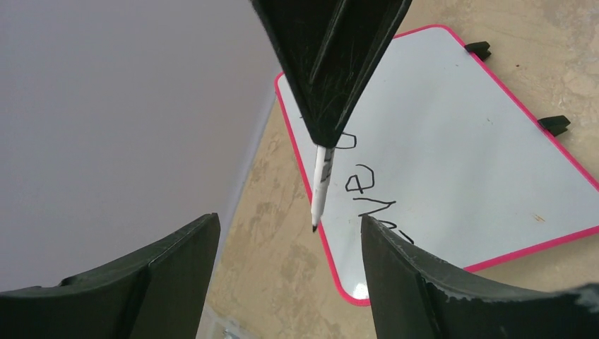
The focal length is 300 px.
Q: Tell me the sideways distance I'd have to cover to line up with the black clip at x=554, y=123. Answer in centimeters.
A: right by 28.6
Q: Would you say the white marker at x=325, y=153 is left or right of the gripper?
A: right
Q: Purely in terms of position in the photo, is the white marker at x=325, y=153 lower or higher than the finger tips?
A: Higher.
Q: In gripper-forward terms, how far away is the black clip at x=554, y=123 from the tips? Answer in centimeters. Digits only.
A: 18.0
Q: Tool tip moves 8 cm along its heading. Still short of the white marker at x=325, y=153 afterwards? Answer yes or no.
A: No.
